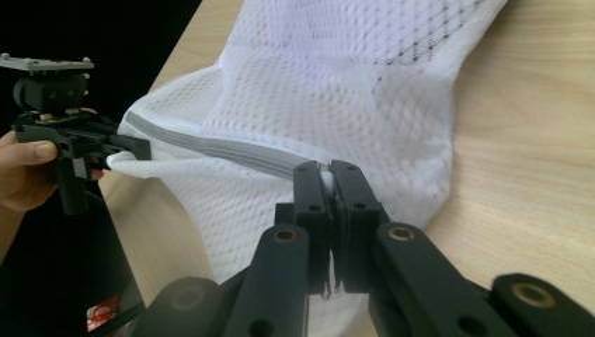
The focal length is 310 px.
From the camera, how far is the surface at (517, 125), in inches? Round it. 6 in.
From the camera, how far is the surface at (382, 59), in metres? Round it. 0.17 m.
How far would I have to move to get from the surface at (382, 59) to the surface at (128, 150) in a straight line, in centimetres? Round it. 21 cm.
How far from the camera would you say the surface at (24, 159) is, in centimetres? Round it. 25 cm.
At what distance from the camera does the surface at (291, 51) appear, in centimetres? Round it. 24 cm.
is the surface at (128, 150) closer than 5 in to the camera No.
